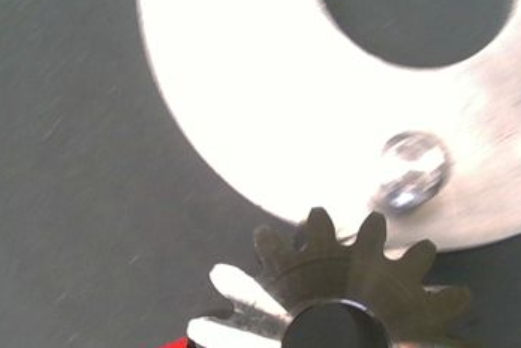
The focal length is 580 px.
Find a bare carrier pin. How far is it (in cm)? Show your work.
Position in the image: (412, 167)
Edge pixels: (404, 215), (421, 132)
Size in pixels = √((421 − 404)² + (215 − 132)²) = 85 px
True size ≈ 2.0 cm
Depth = focal length × true size ÷ size in pixels = 580 × 2.0 ÷ 85 = 13.6 cm
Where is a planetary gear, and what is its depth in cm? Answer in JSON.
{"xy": [339, 306], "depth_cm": 8.1}
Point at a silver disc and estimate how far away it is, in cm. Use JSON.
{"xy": [255, 84], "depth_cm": 13.9}
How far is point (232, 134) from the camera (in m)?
0.139
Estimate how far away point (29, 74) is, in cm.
14.7
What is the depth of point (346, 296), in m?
0.081
